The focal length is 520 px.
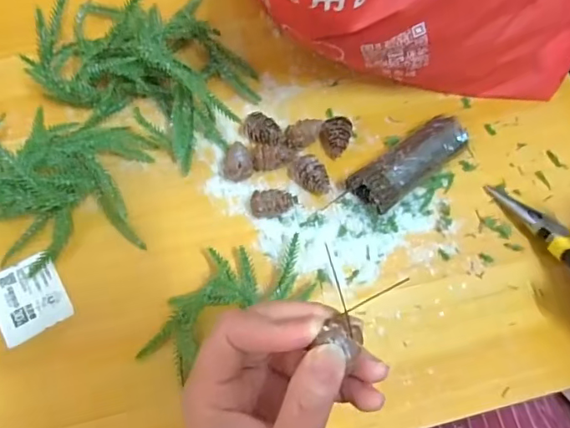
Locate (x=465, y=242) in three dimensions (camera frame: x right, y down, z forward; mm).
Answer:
(141, 22, 403)

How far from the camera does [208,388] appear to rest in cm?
20.9

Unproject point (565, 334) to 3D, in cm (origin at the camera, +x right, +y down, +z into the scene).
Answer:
(20.0, 8.6, 36.8)

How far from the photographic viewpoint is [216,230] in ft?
1.32

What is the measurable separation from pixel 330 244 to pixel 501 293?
5.18 inches

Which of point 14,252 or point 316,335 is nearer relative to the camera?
point 316,335

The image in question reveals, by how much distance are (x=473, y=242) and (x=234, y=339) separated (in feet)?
0.85

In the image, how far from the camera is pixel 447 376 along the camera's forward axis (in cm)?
35.7

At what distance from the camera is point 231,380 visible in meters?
0.21

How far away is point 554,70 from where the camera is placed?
1.523ft

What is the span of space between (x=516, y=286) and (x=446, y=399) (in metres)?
0.10

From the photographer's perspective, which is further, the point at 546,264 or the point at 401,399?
the point at 546,264

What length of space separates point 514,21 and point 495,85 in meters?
0.07

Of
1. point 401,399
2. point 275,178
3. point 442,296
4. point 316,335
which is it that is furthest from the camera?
point 275,178

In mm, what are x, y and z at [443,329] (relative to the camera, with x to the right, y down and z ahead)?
(114, 83, 371)

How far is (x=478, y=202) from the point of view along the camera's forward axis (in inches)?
16.46

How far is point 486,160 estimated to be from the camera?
0.44 metres

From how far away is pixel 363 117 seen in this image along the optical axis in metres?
0.46

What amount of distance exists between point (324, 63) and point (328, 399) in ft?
1.16

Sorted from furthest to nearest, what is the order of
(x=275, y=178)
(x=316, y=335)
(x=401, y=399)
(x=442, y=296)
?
(x=275, y=178), (x=442, y=296), (x=401, y=399), (x=316, y=335)

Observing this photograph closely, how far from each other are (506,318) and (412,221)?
9.9 centimetres

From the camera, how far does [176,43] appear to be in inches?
19.04

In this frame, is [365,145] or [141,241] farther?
[365,145]
